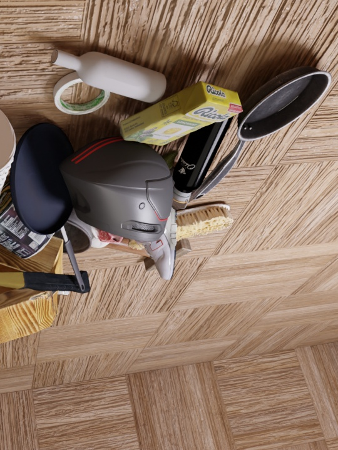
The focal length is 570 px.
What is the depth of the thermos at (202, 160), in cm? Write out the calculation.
Edge pixels: (216, 123), (175, 208)
Actual size across the view ≈ 18.2 cm
Size in pixels = √((216 − 175)² + (208 − 123)²) = 94 px
Depth = focal length × actual size / size in pixels = 570 × 18.2 / 94 = 110.4 cm
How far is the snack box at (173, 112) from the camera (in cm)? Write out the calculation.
Edge pixels: (122, 137), (235, 91)
Actual size across the view ≈ 20.8 cm
Size in pixels = √((235 − 122)² + (137 − 91)²) = 122 px
Depth = focal length × actual size / size in pixels = 570 × 20.8 / 122 = 97.2 cm
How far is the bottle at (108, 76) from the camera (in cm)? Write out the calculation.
Edge pixels: (52, 54), (164, 92)
Actual size across the view ≈ 18.7 cm
Size in pixels = √((164 − 52)² + (92 − 54)²) = 118 px
Depth = focal length × actual size / size in pixels = 570 × 18.7 / 118 = 90.3 cm
